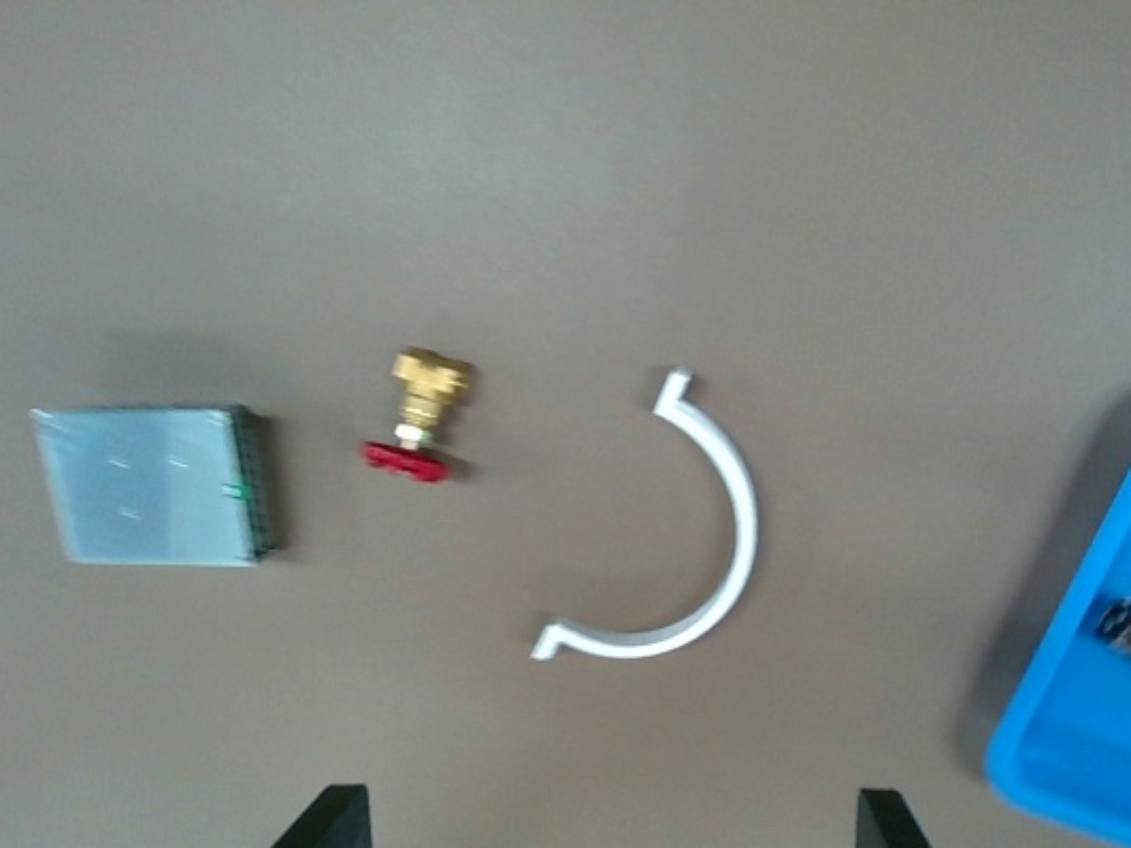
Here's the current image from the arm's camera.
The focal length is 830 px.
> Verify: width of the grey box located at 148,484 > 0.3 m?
nope
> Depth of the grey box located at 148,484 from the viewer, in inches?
20.0
